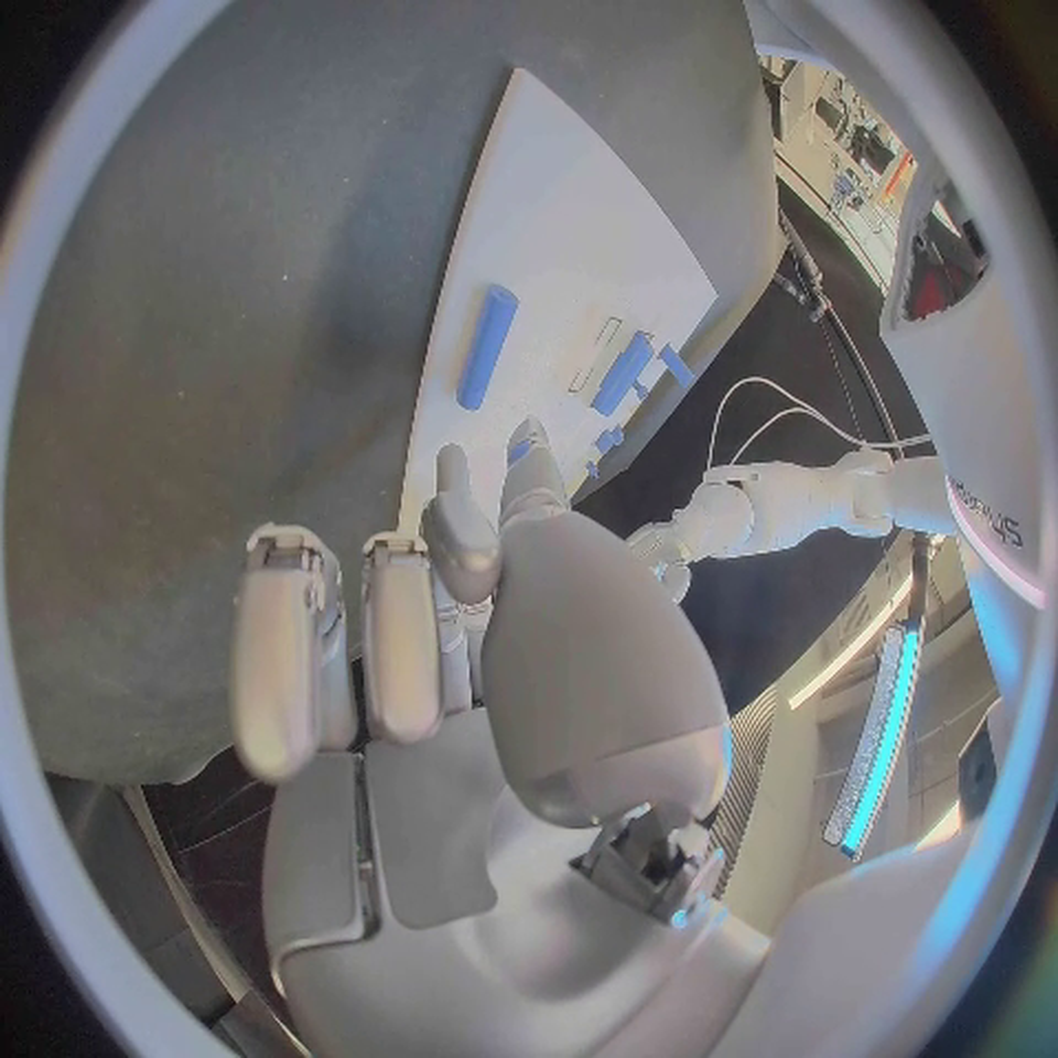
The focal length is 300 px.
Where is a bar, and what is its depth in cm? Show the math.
Location: (486, 344)
Endpoints: (469, 409), (504, 289)
Size in the image = √((504 − 469)² + (409 − 289)²) = 125 px
True size ≈ 5.0 cm
Distance from the camera = focal length × true size ÷ size in the image = 300 × 5.0 ÷ 125 = 12.0 cm
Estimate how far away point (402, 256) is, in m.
0.08
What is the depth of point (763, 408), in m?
0.56
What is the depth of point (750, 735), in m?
1.39
